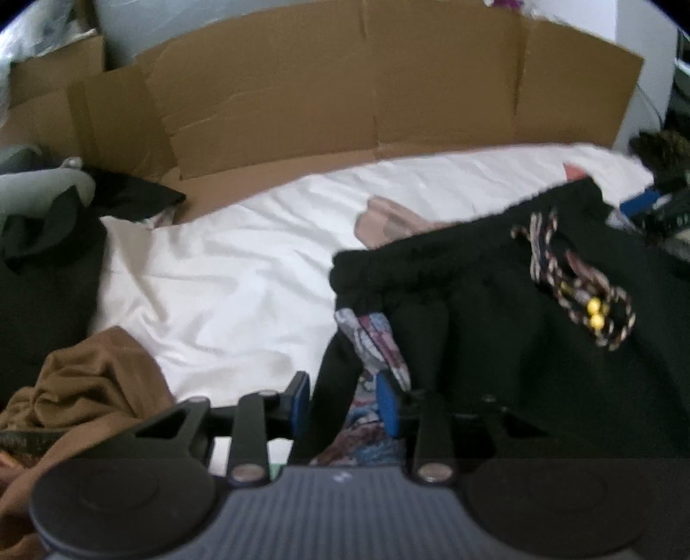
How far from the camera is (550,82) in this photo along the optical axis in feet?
0.99

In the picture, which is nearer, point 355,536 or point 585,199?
point 355,536

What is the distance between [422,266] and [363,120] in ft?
0.97

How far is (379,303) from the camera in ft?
0.62

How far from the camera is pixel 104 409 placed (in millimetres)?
145

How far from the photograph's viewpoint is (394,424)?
94mm

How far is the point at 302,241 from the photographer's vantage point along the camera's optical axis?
10.44 inches

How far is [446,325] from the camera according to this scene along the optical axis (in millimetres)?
178

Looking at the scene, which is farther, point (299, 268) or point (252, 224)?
point (252, 224)

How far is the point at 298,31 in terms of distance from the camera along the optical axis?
0.29m

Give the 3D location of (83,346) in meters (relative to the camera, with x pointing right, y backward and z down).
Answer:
(-0.185, -0.167, 0.033)

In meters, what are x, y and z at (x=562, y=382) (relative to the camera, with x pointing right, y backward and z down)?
(0.127, -0.147, 0.048)

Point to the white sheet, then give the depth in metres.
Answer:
(224, 276), 0.244 metres

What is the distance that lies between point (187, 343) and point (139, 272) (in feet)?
0.30

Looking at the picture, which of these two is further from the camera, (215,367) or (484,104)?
(484,104)

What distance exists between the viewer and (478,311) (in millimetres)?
184

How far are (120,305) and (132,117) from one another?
12.66 inches

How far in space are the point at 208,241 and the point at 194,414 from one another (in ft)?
0.75
